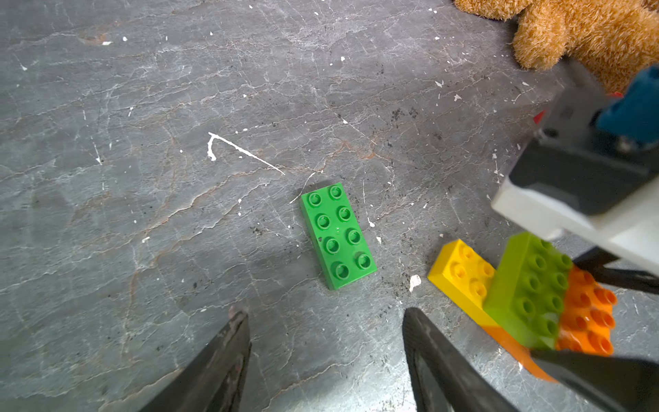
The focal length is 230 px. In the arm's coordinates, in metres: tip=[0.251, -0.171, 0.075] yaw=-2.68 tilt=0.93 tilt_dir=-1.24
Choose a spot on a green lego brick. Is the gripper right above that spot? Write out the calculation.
Green lego brick: pixel (335, 232)
Spot straight below the gripper: (312, 322)
Gap right in the image ≈ 0.011 m
Gap up in the image ≈ 0.051 m
Image right, in the arm's axes = (cos(yaw), sin(yaw)) = (cos(-2.68), sin(-2.68)) = (-0.895, -0.445)
Image up, in the arm's axes = (-sin(yaw), cos(yaw)) = (0.445, -0.895)
Move = gap right × image right + gap up × image up = 0.011 × (-0.895, -0.445) + 0.051 × (0.445, -0.895) = (0.013, -0.051) m
New position = tip + move = (0.251, -0.171) + (0.013, -0.051) = (0.264, -0.222) m
Distance to move = √(0.013² + (-0.051)²) = 0.053 m
Lined up (within 0.02 m)? 0.053 ≥ 0.02, so no
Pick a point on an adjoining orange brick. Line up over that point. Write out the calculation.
Adjoining orange brick: pixel (587, 323)
Spot straight below the gripper: (312, 322)
Gap right in the image ≈ 0.162 m
Gap up in the image ≈ -0.001 m
Image right, in the arm's axes = (cos(yaw), sin(yaw)) = (cos(-2.68), sin(-2.68)) = (-0.895, -0.445)
Image up, in the arm's axes = (-sin(yaw), cos(yaw)) = (0.445, -0.895)
Move = gap right × image right + gap up × image up = 0.162 × (-0.895, -0.445) + (-0.001) × (0.445, -0.895) = (-0.145, -0.071) m
New position = tip + move = (0.251, -0.171) + (-0.145, -0.071) = (0.106, -0.242) m
Distance to move = √((-0.145)² + (-0.071)²) = 0.161 m
Lined up to begin with (within 0.02 m)? 0.161 ≥ 0.02, so no
